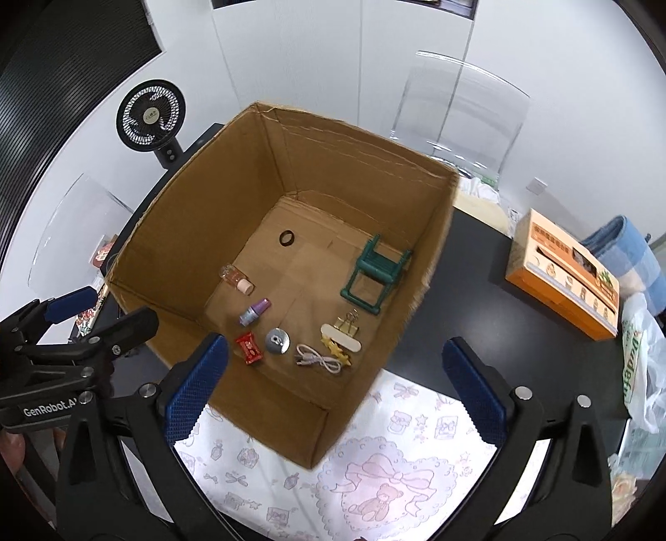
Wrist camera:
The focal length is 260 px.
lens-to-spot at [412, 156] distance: 25 centimetres
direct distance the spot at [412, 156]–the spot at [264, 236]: 29 centimetres
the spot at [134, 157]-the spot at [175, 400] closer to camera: The spot at [175, 400]
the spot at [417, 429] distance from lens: 33 centimetres
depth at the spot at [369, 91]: 101 centimetres
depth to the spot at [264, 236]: 44 centimetres
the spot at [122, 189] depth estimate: 95 centimetres
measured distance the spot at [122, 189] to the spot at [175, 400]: 144 centimetres
